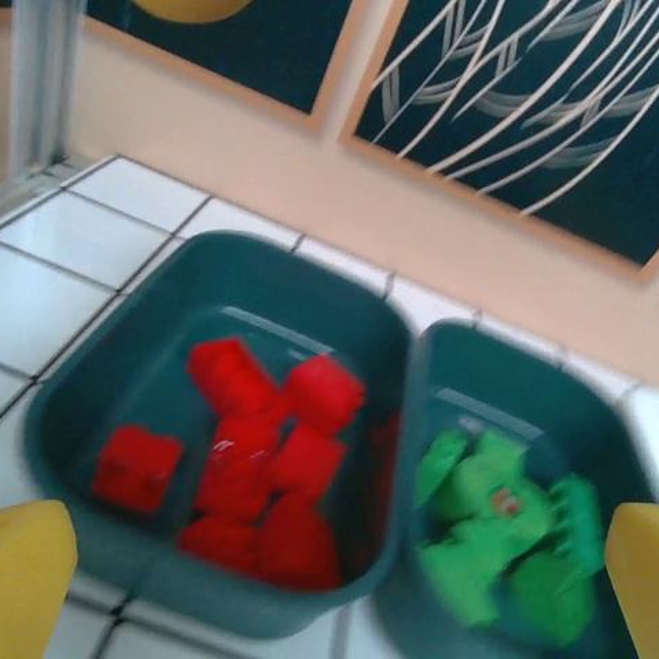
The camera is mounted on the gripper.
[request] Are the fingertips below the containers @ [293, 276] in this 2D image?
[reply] yes
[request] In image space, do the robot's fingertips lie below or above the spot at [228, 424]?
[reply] below
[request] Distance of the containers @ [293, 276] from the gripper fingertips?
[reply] 307 mm
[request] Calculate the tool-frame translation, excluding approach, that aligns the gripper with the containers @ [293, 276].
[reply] left: 31 mm, down: 65 mm
